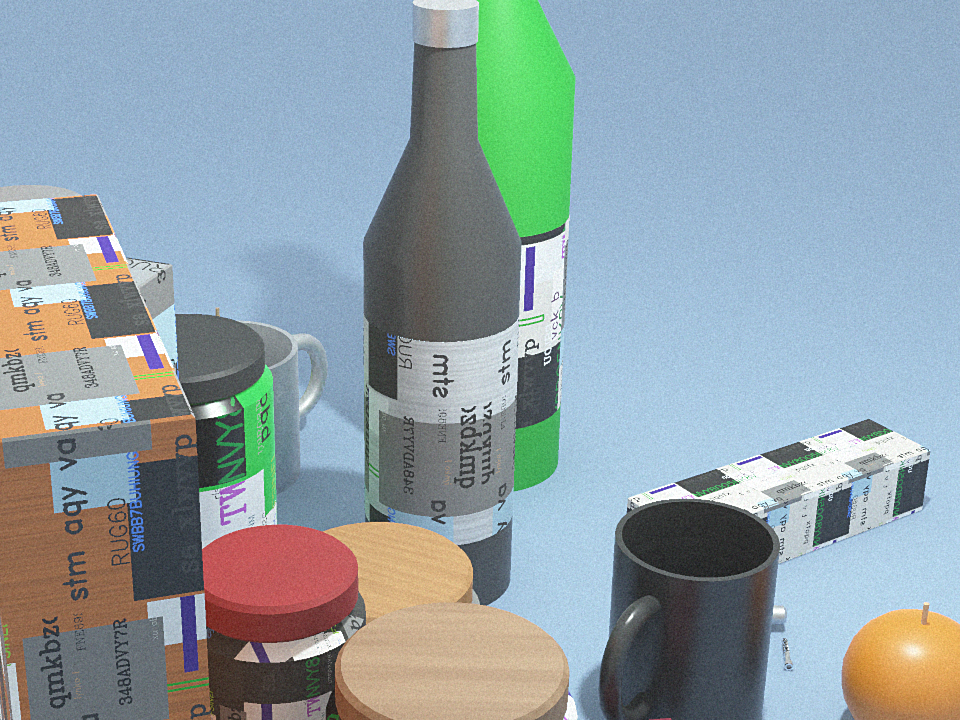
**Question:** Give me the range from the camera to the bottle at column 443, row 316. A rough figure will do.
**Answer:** 0.80 m.

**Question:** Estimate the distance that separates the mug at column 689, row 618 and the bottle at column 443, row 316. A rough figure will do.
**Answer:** 0.18 m.

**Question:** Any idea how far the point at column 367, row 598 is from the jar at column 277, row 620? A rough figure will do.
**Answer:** 0.11 m.

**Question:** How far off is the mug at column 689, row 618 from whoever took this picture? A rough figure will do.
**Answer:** 0.74 m.

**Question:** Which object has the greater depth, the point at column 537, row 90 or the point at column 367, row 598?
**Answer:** The point at column 537, row 90.

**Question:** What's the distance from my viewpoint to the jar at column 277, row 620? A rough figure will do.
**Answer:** 0.60 m.

